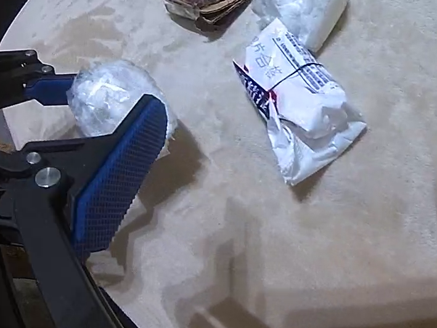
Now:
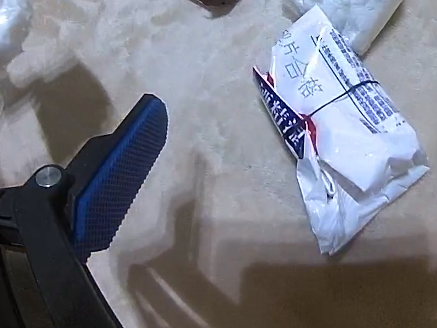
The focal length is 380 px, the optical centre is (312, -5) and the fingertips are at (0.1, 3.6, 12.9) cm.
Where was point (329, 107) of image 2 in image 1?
[284, 81]
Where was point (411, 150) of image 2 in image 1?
[339, 102]
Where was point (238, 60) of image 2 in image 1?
[229, 68]
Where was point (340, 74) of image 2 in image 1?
[292, 60]
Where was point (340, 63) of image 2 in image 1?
[292, 53]
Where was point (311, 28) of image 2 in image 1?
[273, 33]
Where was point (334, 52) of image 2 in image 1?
[289, 47]
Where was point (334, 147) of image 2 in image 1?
[288, 106]
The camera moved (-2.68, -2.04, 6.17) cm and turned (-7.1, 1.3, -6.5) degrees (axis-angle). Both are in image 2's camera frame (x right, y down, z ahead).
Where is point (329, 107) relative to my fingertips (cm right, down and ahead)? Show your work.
In image 1: (284, 81)
Lens distortion: small
With the camera's turn undone = (284, 81) rotated by (7.1, -1.3, 6.5) degrees = (269, 29)
Disparity in y = 29 - 107 = -78 px
Pixels from centre = 29 - (-5) = 34 px
Depth = (focal length * move down - pixels from centre * move ahead) / disparity = (380 * (-2.04) - 34 * 6.17) / (-78) = (-775.2 - 209.78) / (-78) = -984.98 / (-78) = 12.6 cm
Right of the camera = (x - centre x) * depth / focal length = (329 - 312) * 12.6 / 380 = 0.6 cm
Down from the camera = (y - centre y) * depth / focal length = (107 - (-5)) * 12.6 / 380 = 3.7 cm
From the fingertips = (right, down, depth) - fingertips = (0.6, 3.7, 12.6) - (0.1, 3.6, 12.9) = (0.5, 0.1, -0.3) cm
Between the fingers? yes
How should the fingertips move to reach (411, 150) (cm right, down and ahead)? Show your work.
In image 1: (339, 102)
Lens distortion: too large to triangulate
Depth by eye ~ 11.0 cm
Right of the camera ~ 3.1 cm
Down from the camera ~ 4.9 cm
From the fingertips = (right, down, depth) - fingertips = (3.1, 4.9, 11.0) - (0.1, 3.6, 12.9) = (3.0, 1.3, -1.9) cm
Between the fingers? maybe
